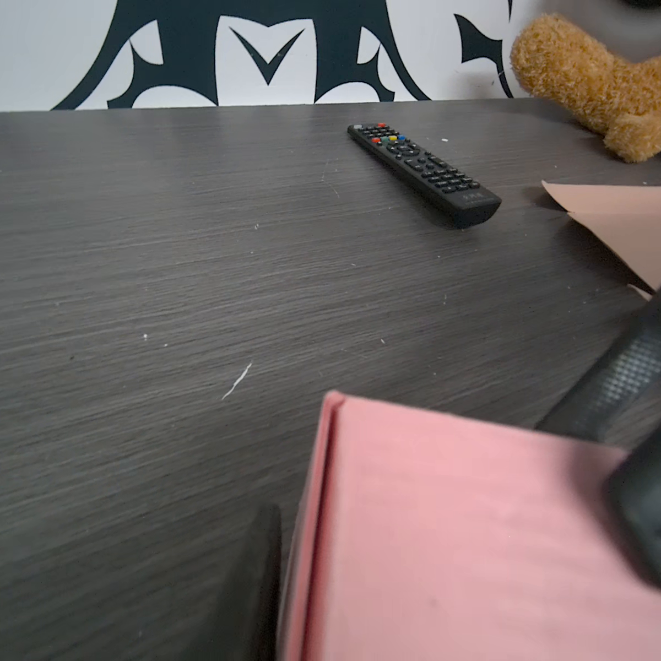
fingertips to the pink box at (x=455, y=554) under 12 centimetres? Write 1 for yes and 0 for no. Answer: 1
